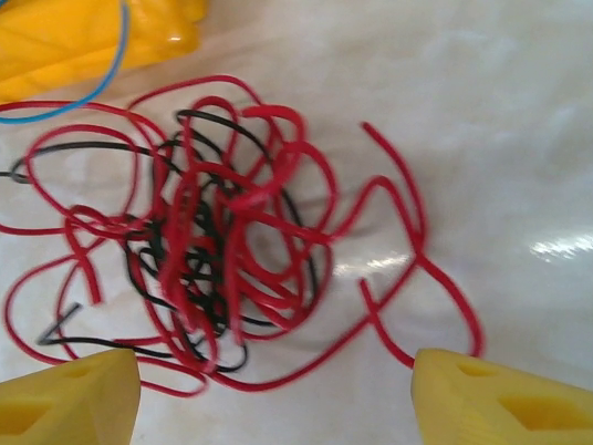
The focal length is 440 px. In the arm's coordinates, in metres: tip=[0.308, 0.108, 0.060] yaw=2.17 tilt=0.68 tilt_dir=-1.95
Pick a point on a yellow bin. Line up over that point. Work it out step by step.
Yellow bin: pixel (55, 40)
Going straight down, the gripper lands at: (340, 331)
Offset right in the image ≈ -0.083 m
Offset up in the image ≈ 0.097 m
Image right, in the arm's axes = (cos(yaw), sin(yaw)) = (cos(2.17), sin(2.17)) = (-0.564, 0.826)
Image up, in the arm's axes = (-sin(yaw), cos(yaw)) = (-0.826, -0.564)
Move = offset right · image right + offset up · image up = -0.083 · (-0.564, 0.826) + 0.097 · (-0.826, -0.564) = (-0.033, -0.123) m
Target = tip + move = (0.308, 0.108) + (-0.033, -0.123) = (0.275, -0.015) m
Length of the move = √((-0.033)² + (-0.123)²) = 0.127 m
Lined up before moving (within 0.02 m)? 0.127 ≥ 0.02, so no
